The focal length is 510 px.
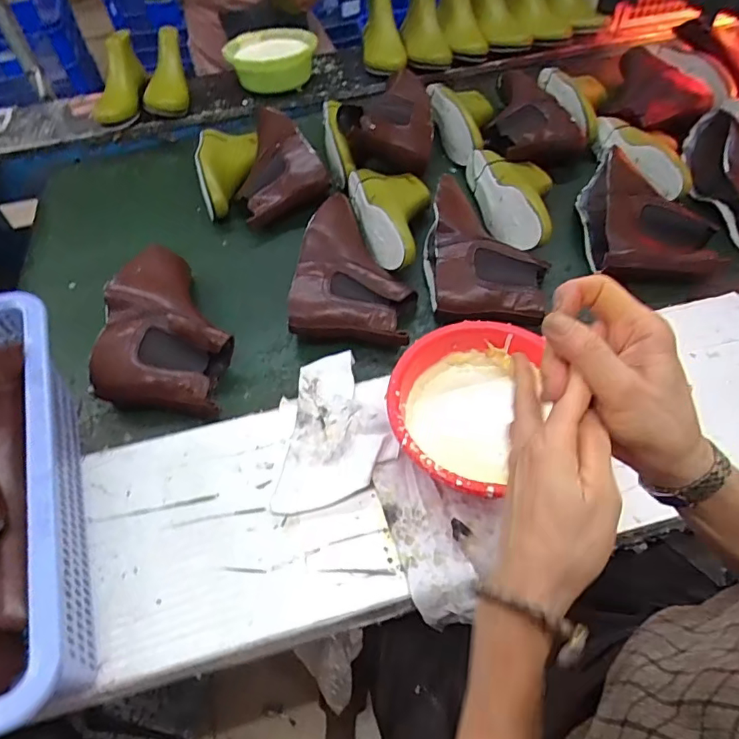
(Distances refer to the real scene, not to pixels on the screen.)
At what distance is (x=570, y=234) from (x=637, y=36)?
0.80 m

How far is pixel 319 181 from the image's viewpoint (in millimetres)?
848

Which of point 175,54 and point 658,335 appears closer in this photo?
point 658,335

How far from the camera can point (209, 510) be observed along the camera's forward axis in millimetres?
521

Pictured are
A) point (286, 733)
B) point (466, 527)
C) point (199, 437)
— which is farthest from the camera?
point (286, 733)

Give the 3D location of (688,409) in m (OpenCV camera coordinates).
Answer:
(0.187, 0.023, 0.302)

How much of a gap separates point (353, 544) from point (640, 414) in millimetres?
299

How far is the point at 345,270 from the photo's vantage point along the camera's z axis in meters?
0.71

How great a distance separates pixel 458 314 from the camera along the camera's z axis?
671mm

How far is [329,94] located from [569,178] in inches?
20.88

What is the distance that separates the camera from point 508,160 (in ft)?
2.78

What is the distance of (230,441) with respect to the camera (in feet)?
1.85

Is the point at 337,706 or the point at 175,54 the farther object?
the point at 175,54

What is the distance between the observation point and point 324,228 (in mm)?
733

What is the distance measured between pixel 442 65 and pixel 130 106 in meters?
0.67

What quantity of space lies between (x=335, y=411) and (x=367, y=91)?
2.714 feet

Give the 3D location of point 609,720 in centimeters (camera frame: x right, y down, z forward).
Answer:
(11.3, 16.6, 24.2)

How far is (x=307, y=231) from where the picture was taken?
2.369 ft

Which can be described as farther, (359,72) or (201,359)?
(359,72)

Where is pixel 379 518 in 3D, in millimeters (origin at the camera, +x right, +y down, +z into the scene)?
(10, 147, 507)

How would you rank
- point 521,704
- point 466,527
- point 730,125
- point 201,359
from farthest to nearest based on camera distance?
point 730,125 > point 201,359 > point 466,527 > point 521,704

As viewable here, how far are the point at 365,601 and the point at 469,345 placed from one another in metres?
0.28

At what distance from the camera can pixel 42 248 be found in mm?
871
